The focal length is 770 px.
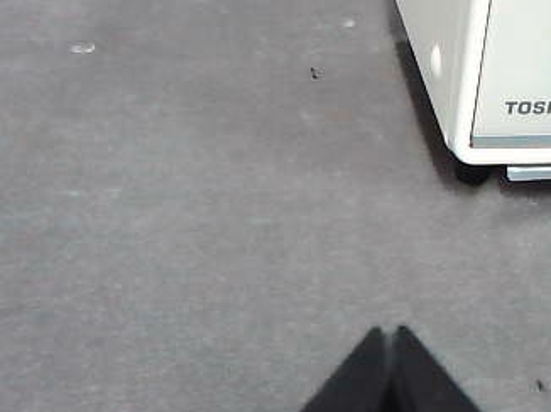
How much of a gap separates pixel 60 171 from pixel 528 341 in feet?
0.761

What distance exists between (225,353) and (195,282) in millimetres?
41

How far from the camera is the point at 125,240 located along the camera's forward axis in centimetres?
34.1

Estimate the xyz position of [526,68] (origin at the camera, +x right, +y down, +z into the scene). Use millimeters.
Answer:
(105, -58, 309)

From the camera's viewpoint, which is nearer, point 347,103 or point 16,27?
point 347,103

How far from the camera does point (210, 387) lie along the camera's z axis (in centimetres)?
27.4

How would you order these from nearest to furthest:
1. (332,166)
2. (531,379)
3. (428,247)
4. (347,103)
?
(531,379)
(428,247)
(332,166)
(347,103)

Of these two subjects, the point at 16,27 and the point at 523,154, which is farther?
the point at 16,27

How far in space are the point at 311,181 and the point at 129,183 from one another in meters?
0.085

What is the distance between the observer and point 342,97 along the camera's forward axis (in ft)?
1.460

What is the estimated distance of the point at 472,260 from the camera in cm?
32.2

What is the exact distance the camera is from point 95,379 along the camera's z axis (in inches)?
11.02

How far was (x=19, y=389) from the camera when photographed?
278 mm

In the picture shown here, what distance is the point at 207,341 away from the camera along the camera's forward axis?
11.45 inches

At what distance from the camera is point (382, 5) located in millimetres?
560

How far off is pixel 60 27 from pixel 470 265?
336 millimetres

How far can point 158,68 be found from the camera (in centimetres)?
47.6

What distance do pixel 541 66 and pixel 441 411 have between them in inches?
9.92

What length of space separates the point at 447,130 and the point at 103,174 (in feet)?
0.540

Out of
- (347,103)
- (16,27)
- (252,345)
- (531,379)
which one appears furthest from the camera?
(16,27)

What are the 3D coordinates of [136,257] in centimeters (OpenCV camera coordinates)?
(-5.7, 2.1, 33.2)

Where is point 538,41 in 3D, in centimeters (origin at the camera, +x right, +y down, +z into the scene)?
(10.7, -6.8, 30.2)

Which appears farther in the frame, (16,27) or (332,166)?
(16,27)
